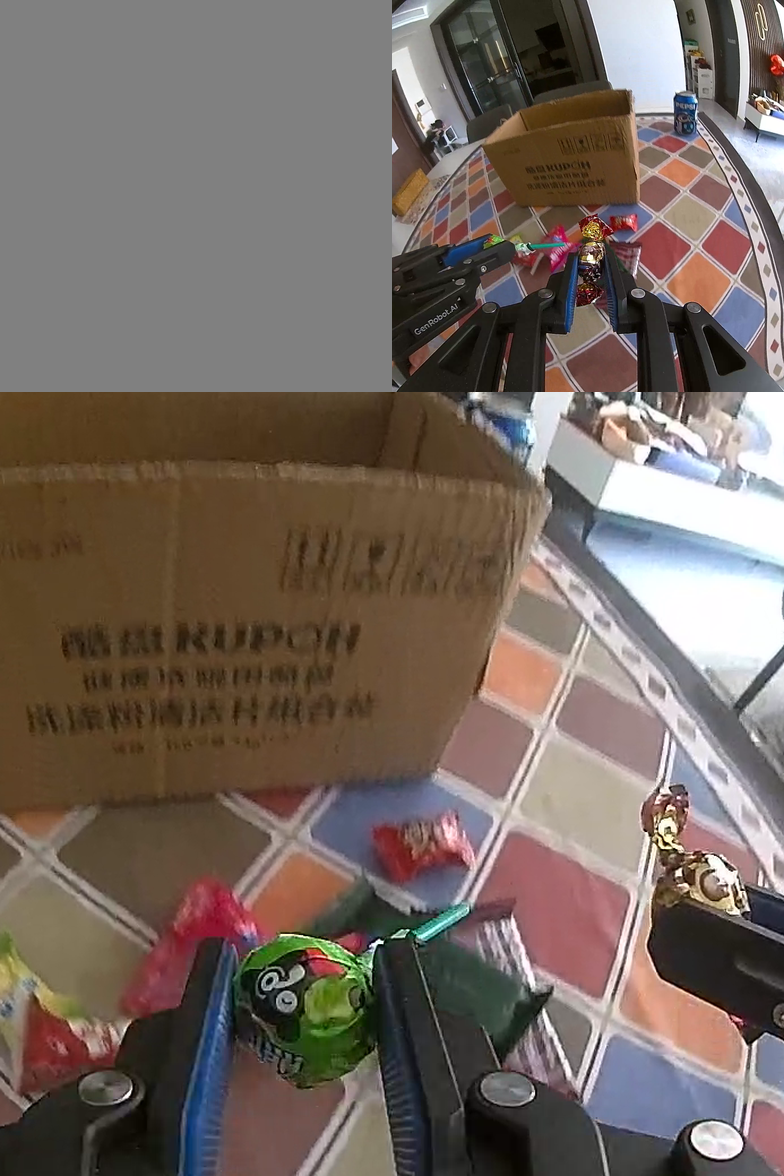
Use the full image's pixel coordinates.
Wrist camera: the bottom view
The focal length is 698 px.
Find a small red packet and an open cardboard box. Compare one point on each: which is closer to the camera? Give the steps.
Small red packet: at (421, 845), depth ≈ 28.1 cm
Open cardboard box: at (189, 625), depth ≈ 22.1 cm
Compare the depths: 22.1 < 28.1
Closer: open cardboard box
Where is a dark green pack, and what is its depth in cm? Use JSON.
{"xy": [472, 987], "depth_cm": 23.3}
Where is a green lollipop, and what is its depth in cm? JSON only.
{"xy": [308, 1006], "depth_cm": 10.9}
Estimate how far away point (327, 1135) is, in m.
0.21
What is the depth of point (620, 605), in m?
0.49
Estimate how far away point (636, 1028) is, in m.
0.25
